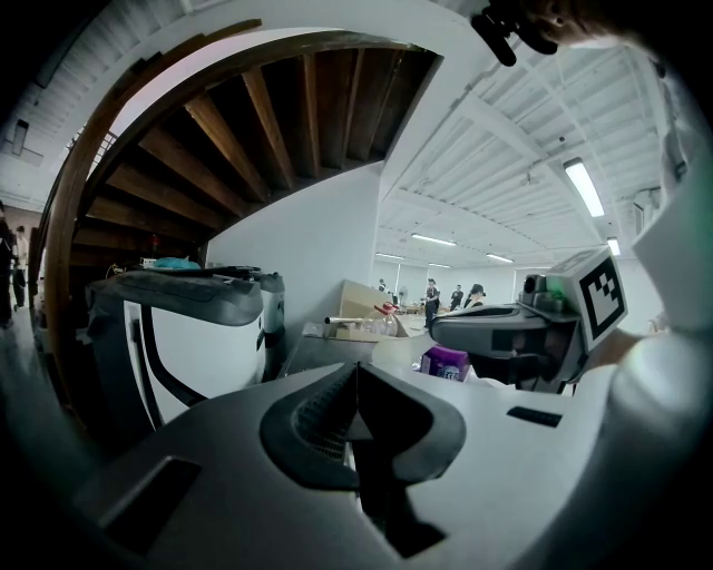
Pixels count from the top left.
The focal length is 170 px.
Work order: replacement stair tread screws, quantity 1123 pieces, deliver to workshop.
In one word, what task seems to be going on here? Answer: Unclear
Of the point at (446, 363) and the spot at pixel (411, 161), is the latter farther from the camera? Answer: yes
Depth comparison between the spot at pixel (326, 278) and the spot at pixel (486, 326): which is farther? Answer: In this photo, of the spot at pixel (326, 278) and the spot at pixel (486, 326), the more distant one is the spot at pixel (326, 278).
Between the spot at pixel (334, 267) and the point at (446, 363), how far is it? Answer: A straight line from the point at (446, 363) to the spot at pixel (334, 267) would be 1.4 meters long.
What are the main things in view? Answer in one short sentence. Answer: There is a wooden staircase, a gripper with dark jaws, a black-and-white square marker, a purple package, a cluttered surface, ceiling lights and some people in the background.
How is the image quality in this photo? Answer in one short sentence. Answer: It is a fisheye view with strongly curved edges and dark corners, and the blurry patch at the right is out of focus.
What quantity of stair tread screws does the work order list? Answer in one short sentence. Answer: The work order lists 1123 pieces.
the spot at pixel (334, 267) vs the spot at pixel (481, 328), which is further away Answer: Of the pair the spot at pixel (334, 267) and the spot at pixel (481, 328), the one farther out is the spot at pixel (334, 267).
